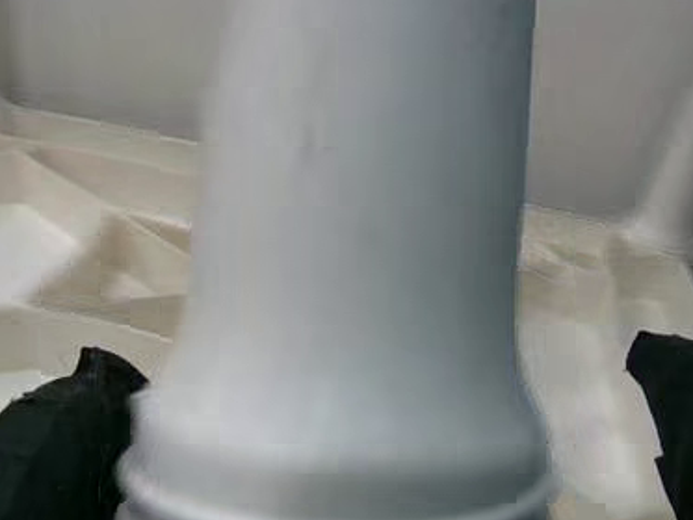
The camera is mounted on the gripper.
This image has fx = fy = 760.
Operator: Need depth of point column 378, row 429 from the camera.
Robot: 0.068 meters.
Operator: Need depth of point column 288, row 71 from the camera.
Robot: 0.072 meters.
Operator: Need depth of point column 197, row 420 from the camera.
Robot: 0.072 meters.
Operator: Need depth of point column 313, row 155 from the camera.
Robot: 0.072 meters.
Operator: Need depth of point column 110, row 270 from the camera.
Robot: 0.354 meters.
